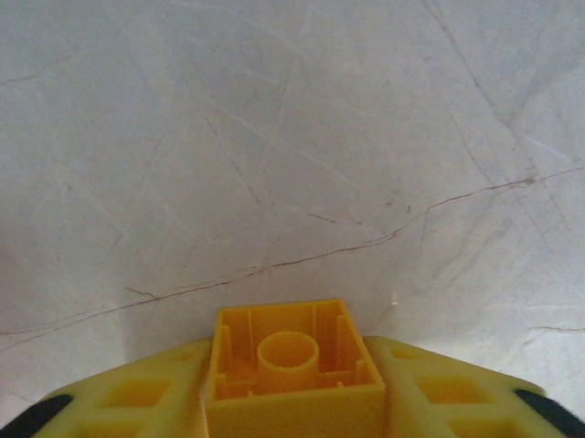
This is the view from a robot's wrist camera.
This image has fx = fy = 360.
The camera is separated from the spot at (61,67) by 2.7 inches.
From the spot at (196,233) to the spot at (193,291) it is 0.6 inches.
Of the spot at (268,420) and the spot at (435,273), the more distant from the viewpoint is the spot at (435,273).
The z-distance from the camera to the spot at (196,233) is 3.2 inches.
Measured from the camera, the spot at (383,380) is 2.7 inches away.
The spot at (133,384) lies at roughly 2.8 inches from the camera.
